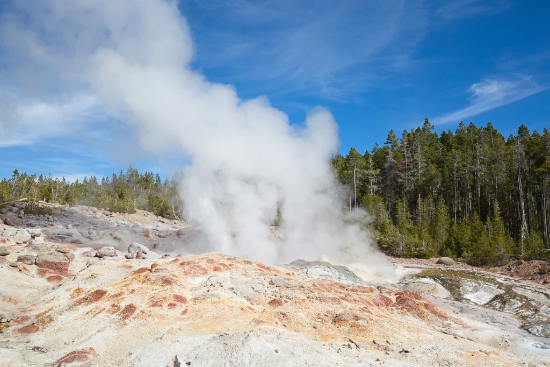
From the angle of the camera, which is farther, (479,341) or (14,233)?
(14,233)

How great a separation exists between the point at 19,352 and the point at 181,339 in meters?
3.12

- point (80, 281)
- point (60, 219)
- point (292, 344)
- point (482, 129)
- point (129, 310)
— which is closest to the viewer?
point (292, 344)

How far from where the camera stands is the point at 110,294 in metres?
9.24

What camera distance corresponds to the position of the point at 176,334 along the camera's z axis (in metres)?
7.29

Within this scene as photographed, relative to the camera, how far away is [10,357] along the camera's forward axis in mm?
6445

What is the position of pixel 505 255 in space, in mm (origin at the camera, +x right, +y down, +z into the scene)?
(17294, 5428, 26453)

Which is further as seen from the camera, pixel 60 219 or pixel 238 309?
pixel 60 219

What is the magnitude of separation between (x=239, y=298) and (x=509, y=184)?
141ft

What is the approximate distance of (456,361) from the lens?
660 centimetres

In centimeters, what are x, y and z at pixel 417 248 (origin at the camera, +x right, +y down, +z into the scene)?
(1299, 594, 3206)

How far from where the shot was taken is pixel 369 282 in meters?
17.2

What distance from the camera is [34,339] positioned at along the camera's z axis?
7.64 meters

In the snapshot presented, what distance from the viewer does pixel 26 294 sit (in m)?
10.3

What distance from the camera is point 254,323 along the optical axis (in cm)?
799

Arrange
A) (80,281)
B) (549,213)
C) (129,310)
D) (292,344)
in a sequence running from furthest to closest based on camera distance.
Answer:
(549,213), (80,281), (129,310), (292,344)

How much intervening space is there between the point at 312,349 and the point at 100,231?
877 inches

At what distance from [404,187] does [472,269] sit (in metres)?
30.2

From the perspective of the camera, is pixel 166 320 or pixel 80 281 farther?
pixel 80 281

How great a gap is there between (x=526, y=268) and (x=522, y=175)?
22.0m

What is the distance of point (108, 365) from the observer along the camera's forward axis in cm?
645

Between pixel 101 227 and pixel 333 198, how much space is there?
18145 millimetres

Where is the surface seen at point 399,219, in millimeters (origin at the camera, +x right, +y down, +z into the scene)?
(12914, 3749, 36406)
